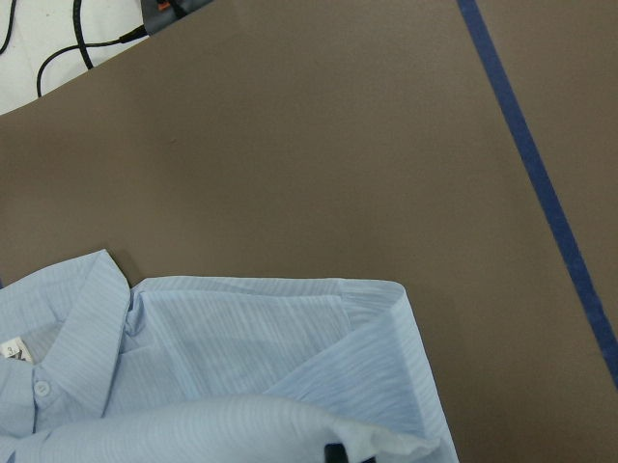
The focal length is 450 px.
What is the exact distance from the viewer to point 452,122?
0.918ft

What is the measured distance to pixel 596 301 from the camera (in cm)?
25.9

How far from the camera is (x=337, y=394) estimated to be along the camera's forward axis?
0.948 ft

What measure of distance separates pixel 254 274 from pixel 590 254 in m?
0.209

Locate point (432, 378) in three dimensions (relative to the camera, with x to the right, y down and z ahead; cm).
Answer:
(7.3, 8.9, 26.7)

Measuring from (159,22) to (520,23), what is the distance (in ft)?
0.960

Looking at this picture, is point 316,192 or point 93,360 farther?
point 93,360

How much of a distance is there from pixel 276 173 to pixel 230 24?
11.2 cm

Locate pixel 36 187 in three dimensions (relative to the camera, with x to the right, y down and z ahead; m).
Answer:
(-0.216, -0.033, 0.351)

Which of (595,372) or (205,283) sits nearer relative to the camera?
(595,372)

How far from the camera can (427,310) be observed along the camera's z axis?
0.923ft

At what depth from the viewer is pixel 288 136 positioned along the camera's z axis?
30.5cm

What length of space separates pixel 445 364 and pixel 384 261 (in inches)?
2.89

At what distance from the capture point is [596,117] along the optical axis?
0.261 m

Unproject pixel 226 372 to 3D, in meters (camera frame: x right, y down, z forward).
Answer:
(-0.058, 0.099, 0.310)

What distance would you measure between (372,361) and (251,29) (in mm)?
239

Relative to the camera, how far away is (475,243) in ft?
0.903

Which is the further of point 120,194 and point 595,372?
point 120,194

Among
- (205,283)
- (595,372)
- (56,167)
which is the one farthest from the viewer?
(56,167)

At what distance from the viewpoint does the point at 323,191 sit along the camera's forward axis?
29.9 cm

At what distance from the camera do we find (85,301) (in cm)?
33.3

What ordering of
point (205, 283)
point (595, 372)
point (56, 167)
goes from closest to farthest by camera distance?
point (595, 372) → point (205, 283) → point (56, 167)

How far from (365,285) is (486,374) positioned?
0.296 feet
